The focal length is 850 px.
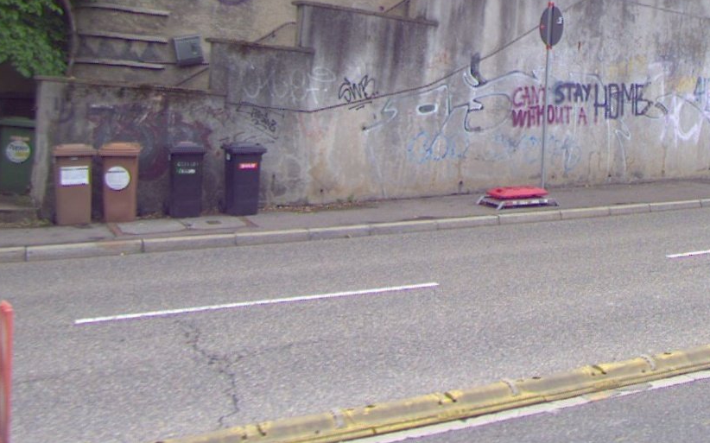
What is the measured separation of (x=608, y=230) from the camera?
10.6 meters

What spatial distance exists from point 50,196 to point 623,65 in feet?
32.9

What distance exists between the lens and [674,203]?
13395 mm

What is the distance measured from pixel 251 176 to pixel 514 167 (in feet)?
16.1

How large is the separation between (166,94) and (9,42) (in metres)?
2.06

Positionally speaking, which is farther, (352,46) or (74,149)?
(352,46)

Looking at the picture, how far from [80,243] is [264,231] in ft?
6.59

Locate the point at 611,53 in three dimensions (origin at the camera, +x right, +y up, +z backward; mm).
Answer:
(4796, 2979, -15215)

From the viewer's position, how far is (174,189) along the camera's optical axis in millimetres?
11275

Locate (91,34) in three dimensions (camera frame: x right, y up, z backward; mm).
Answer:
(-3810, 2647, -12797)

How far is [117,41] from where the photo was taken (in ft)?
42.2

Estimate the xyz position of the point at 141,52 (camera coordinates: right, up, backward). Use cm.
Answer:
(-314, 244, -1296)

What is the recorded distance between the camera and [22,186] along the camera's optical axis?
1259 centimetres

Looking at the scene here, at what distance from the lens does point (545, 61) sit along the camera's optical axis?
14346mm

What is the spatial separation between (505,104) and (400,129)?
2148mm

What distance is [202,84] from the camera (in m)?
11.6

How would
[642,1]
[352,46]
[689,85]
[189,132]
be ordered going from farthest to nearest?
[689,85] > [642,1] > [352,46] > [189,132]

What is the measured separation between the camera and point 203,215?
36.0 feet

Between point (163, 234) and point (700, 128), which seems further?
point (700, 128)

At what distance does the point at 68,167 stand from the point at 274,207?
2493mm

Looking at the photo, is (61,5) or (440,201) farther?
(440,201)

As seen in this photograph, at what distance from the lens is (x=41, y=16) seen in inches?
513

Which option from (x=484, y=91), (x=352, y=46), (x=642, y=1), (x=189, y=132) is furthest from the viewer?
(x=642, y=1)
